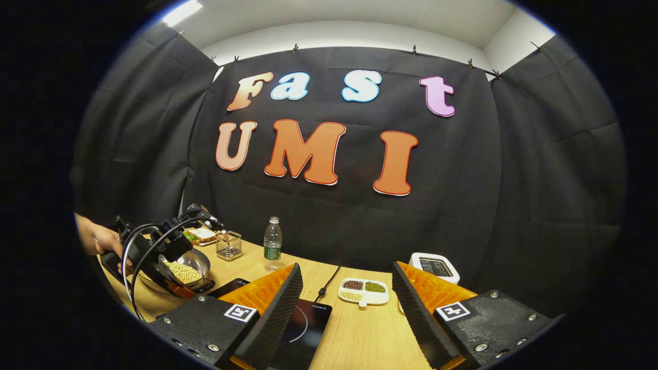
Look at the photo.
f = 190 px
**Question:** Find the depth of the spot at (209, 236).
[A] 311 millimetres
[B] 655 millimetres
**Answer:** [B]

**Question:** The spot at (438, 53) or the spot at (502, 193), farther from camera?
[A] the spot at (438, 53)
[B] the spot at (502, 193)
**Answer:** [A]

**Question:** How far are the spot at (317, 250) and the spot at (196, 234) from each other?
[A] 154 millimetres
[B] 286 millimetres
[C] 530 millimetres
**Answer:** [C]

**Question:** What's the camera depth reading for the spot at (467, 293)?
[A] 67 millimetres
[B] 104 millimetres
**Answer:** [A]

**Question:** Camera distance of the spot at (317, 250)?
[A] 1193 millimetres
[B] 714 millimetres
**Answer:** [B]

